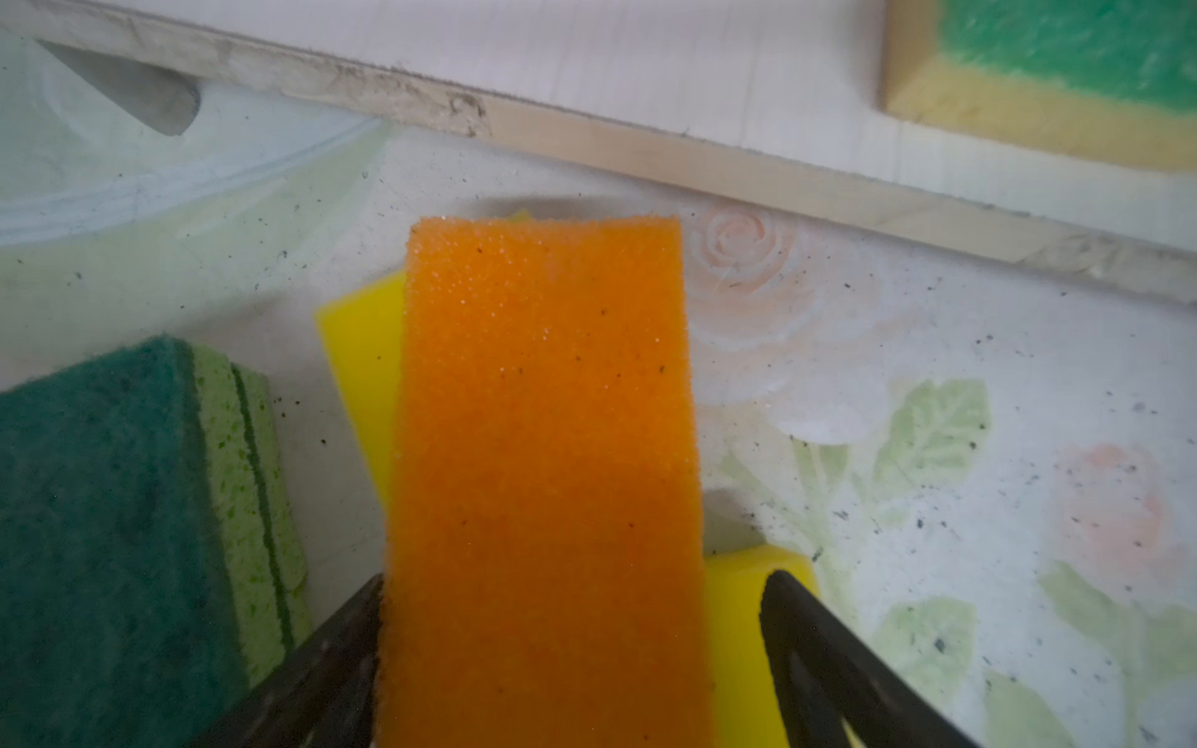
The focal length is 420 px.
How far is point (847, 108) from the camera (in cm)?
9.7
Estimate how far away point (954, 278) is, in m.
0.159
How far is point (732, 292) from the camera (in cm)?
15.6
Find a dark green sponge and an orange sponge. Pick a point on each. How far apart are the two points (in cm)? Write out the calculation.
Dark green sponge: at (97, 518), depth ≈ 9.8 cm
Orange sponge: at (544, 454), depth ≈ 9.2 cm
Gap across the image ≈ 10.6 cm
Depth gap = 9.8 - 9.2 = 0.6 cm
Total distance = √(gap across the image² + depth gap²) = √(10.6² + 0.6²) = 10.6 cm
